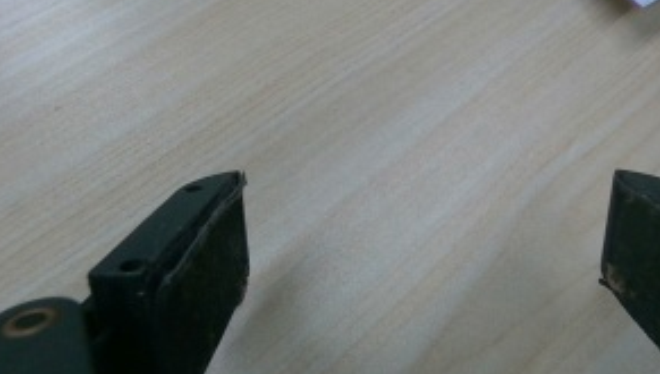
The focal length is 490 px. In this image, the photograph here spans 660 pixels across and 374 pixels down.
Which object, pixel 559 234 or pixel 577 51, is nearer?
pixel 559 234

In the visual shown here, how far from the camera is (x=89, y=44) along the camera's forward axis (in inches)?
6.19

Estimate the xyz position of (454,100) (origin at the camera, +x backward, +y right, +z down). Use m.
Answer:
(-0.141, 0.037, -0.025)

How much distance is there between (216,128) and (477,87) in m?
0.076

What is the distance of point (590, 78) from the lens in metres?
0.141

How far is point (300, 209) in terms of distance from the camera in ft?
0.424

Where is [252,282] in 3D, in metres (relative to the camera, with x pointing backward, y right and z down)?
(-0.122, -0.018, 0.023)

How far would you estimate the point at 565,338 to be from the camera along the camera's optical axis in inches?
4.34

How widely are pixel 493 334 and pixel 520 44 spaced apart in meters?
0.090

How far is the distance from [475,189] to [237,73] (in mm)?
77

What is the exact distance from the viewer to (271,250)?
0.125 meters

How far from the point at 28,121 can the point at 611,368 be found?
164 mm

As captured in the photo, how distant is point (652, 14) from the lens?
0.494ft

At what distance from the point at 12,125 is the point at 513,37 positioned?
0.489 ft

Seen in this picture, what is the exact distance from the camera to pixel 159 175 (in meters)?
0.136

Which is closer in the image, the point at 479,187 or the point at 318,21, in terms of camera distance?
the point at 479,187

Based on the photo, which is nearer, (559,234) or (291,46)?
(559,234)

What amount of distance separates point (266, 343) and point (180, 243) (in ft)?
0.167

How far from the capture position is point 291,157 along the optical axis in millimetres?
136

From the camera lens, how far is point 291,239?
12.6 cm

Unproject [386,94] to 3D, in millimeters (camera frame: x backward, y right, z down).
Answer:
(-143, 17, -27)
